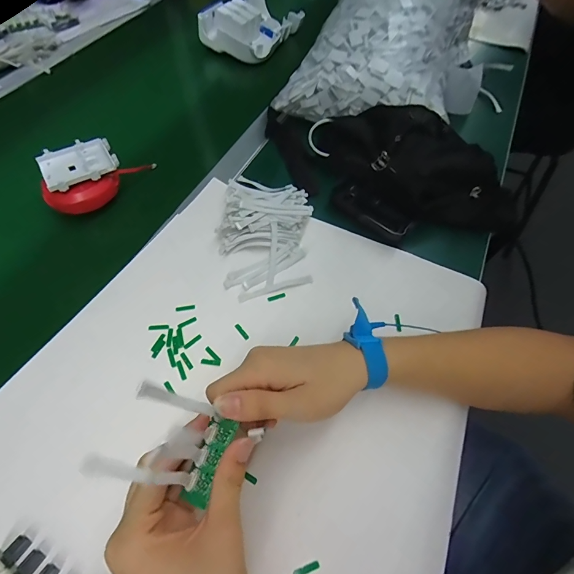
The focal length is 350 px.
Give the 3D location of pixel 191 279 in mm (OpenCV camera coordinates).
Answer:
(-113, -9, 411)

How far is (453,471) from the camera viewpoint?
1.093ft

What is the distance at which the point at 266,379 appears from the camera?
0.27 metres

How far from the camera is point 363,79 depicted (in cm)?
49.7

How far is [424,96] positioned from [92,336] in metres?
0.52

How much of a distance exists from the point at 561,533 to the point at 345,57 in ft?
2.19

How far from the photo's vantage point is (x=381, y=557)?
30.9cm

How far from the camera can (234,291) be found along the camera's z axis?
40.7 centimetres

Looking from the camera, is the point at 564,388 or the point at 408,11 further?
the point at 408,11

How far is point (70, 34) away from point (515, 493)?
109.2 centimetres

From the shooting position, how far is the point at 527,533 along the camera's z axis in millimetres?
431

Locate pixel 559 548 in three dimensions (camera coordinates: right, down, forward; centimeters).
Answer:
(31.6, 30.3, 41.9)

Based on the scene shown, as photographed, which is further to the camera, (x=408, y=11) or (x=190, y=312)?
(x=408, y=11)

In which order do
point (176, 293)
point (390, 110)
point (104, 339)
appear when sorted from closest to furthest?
1. point (104, 339)
2. point (176, 293)
3. point (390, 110)

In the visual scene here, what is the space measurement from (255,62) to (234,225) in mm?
437

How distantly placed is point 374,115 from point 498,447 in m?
0.49

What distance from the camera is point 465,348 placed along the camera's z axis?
0.33 m

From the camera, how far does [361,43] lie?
493 mm

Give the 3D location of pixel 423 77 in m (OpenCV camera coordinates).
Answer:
(0.192, -0.295, 0.498)

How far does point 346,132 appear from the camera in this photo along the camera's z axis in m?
0.47

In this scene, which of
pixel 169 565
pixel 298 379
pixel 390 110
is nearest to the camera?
pixel 169 565

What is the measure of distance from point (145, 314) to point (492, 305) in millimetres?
515

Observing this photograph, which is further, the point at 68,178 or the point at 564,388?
the point at 68,178
